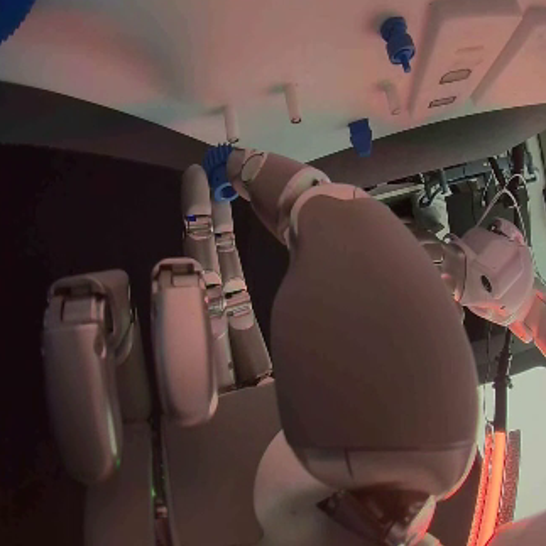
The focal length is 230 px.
How far away from the viewer does the point at [391, 85] sit (centimeters)? Round it. Format: JSON

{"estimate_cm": 13}

Please estimate how far the point at [421, 105] lies from the point at [190, 17]. Measure in centimeters. Round it. Format: JSON

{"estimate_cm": 18}

What depth would a depth sensor at the camera report for the point at [421, 105] (centimeters)? Round it. Format: JSON

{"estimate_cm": 14}

How do the point at [411, 29] and the point at [161, 109] compare, which is closer to the camera? Format: JSON

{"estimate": "point at [411, 29]"}

I'm wondering how far the point at [273, 24] is from the point at [391, 85]. Measure in centimeters. Round it. Format: JSON

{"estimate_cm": 10}

In the actual world, the point at [161, 109] is how far from the point at [362, 85] (centimeters)? Round it. Format: JSON

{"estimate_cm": 13}

How much greater is the camera distance to the point at [362, 85] than to the point at [273, 24] (centimeters)? Round it. Format: JSON

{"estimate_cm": 5}

